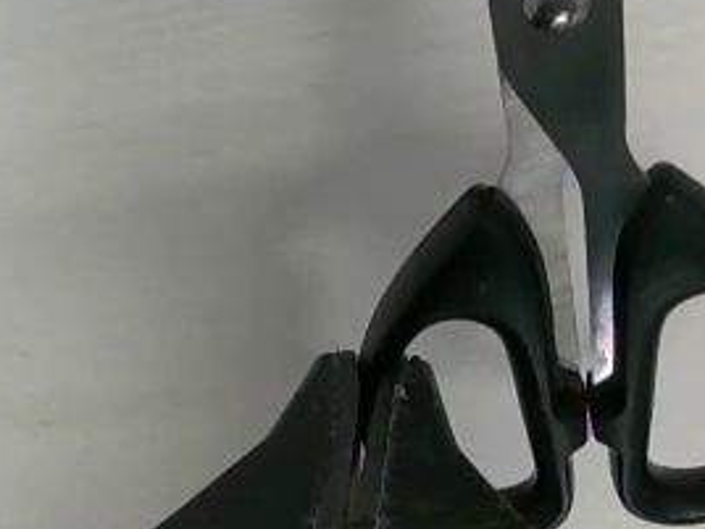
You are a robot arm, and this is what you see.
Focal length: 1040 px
**If I'm looking through this camera, how far away is the spot at (x=340, y=422), in metres?**
0.114 meters

**what is distance of the spot at (x=219, y=253) to the camera
In metres, please.**
0.214 meters

**What's nearer the camera in this picture, the spot at (x=448, y=514) or the spot at (x=61, y=130)?**
The spot at (x=448, y=514)

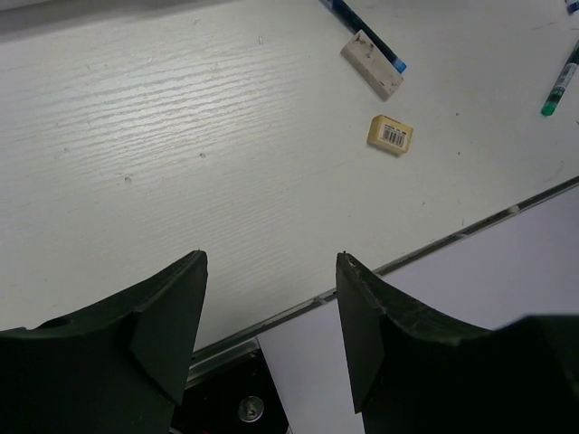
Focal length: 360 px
**If I'm looking through this camera, how far away is the spot at (x=572, y=146), in metres?**
0.362 meters

**what is distance of the spot at (x=409, y=42) to the camera
In metres, please.**
0.304 meters

**What's nearer the camera in this picture, the spot at (x=271, y=319) or the spot at (x=169, y=281)?**
The spot at (x=169, y=281)

